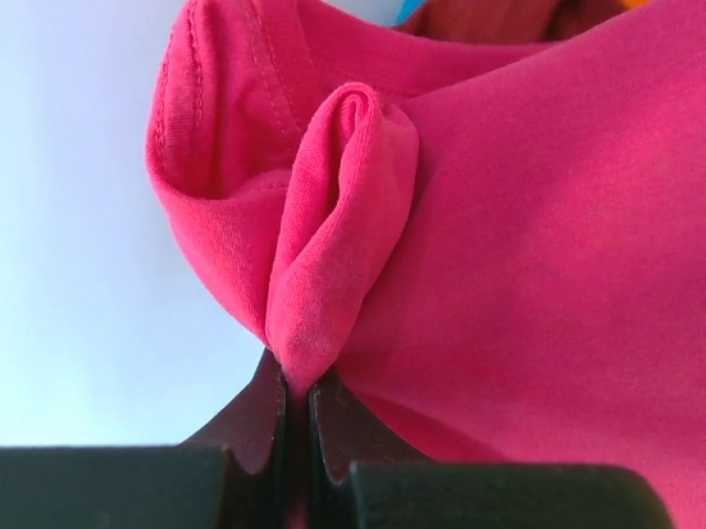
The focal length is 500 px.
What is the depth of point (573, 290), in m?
0.131
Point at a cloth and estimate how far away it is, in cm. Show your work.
Location: (536, 9)
Endpoints: (409, 18), (622, 4)
Span in the image = √((622 − 409)² + (18 − 4)²) = 213 px
Real span ≈ 9.0 cm
Distance = focal length × real span ÷ span in the image = 500 × 9.0 ÷ 213 = 21.1 cm
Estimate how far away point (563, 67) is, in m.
0.133
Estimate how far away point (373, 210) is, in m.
0.115
